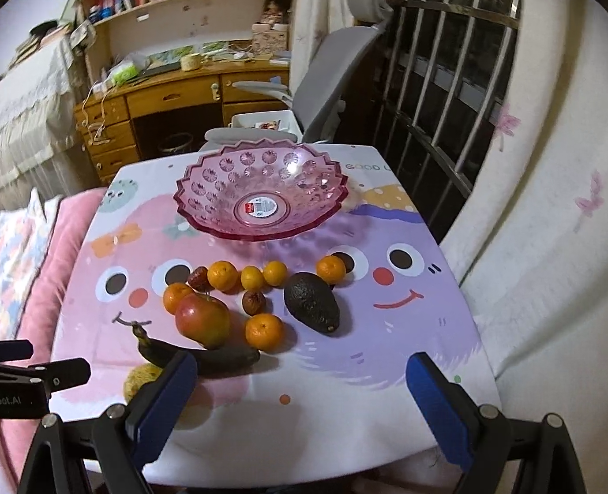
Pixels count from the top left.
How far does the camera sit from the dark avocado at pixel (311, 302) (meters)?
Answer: 0.308 meters
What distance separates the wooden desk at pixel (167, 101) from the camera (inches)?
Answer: 41.9 inches
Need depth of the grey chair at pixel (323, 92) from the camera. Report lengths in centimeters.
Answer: 70.2 centimeters
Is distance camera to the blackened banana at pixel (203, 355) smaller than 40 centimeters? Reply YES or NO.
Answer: YES
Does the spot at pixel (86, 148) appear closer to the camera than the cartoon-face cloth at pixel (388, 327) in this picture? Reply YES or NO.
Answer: NO
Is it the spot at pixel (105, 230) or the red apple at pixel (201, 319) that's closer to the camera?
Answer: the red apple at pixel (201, 319)
